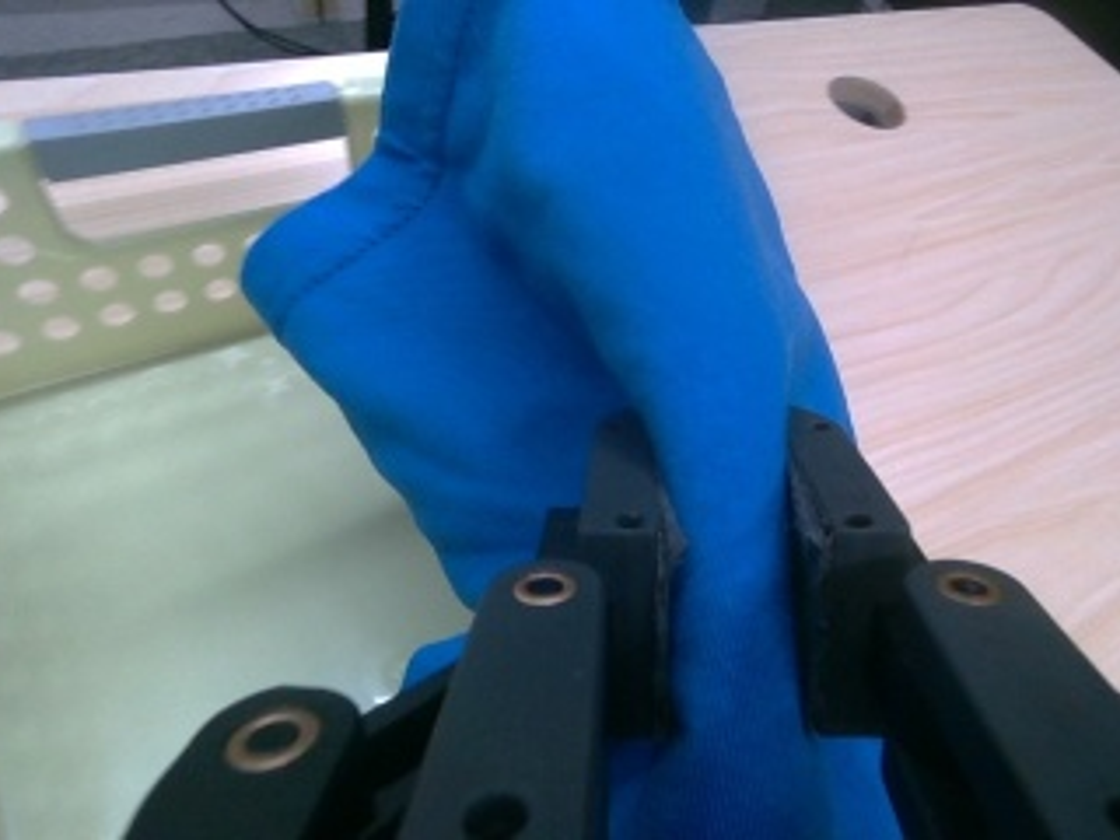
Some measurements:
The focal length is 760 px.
[request] Going by the picture, should the perforated cream plastic basket at x=166, y=558 be shifted left or right to make it more off-centre?
[reply] Left.
[request] Is the grey handle strip neither left of the centre nor in the exact middle of the photo?
[reply] No.
[request] Starting from the middle of the photo, should the arm slide right or left to touch the grey handle strip?
[reply] Left.
